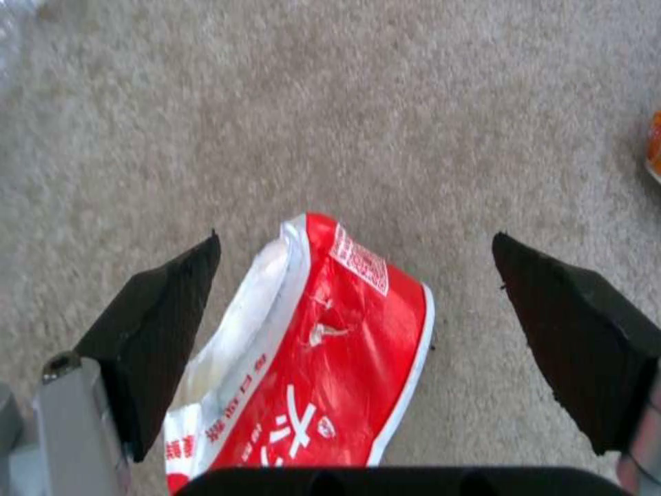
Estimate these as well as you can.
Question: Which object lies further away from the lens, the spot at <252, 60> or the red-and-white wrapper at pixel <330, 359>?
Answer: the spot at <252, 60>

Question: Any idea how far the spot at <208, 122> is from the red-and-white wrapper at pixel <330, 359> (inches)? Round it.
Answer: 6 in

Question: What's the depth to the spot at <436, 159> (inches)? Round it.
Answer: 9 in

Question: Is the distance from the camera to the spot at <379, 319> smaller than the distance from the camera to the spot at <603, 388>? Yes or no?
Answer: no

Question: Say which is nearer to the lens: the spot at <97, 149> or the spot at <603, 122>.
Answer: the spot at <97, 149>

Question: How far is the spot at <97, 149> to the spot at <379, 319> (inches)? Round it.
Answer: 8 in

